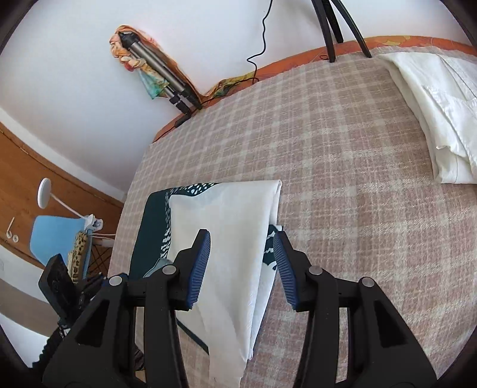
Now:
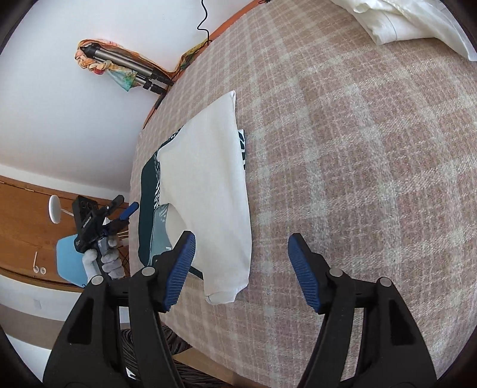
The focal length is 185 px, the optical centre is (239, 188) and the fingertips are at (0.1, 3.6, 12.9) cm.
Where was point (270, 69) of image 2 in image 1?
[330, 162]
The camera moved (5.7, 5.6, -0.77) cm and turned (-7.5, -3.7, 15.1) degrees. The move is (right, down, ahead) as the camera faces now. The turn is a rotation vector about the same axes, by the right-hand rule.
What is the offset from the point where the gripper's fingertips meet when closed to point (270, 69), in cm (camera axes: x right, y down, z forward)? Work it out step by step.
Same point in image 1: (330, 162)
Lens distortion: large, but it mostly cancels out here
Corrected for the turn = (330, 162) rotated by (7.5, 3.7, -15.1) degrees = (335, 109)
Shift in x = 335 - 270 = 65 px
Pixels from centre = 335 - 239 = 96 px
Depth = (focal length * move right - pixels from centre * move ahead) / shift = (185 * 5.7 - 96 * (-0.77)) / 65 = (1054.5 - (-73.92)) / 65 = 1128.42 / 65 = 17.4 cm
Right of the camera ~ 3.5 cm
Down from the camera ~ -13.4 cm
From the fingertips = (right, down, depth) - fingertips = (3.5, -13.4, 17.4) - (0.1, 3.6, 12.9) = (3.4, -17.0, 4.5) cm
If I closed now, would that point be between the fingertips? no
